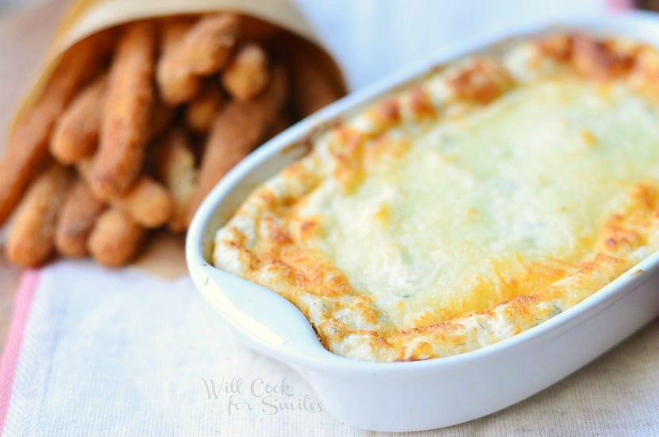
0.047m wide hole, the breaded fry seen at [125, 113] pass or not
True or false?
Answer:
True.
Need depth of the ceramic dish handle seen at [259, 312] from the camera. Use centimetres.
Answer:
Roughly 38.9cm.
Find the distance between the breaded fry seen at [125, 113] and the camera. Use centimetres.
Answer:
Roughly 48.4cm.
